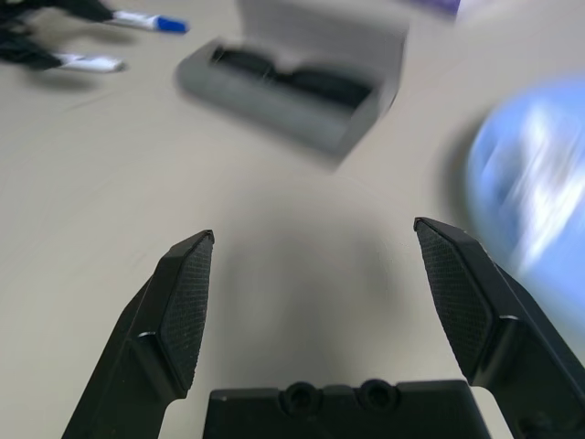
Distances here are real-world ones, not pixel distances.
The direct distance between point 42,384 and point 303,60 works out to 287 mm.
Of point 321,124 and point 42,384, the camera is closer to point 42,384.
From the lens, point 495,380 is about 84 mm away.
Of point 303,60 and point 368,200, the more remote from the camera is point 303,60.
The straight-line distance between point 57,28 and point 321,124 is 364 mm.
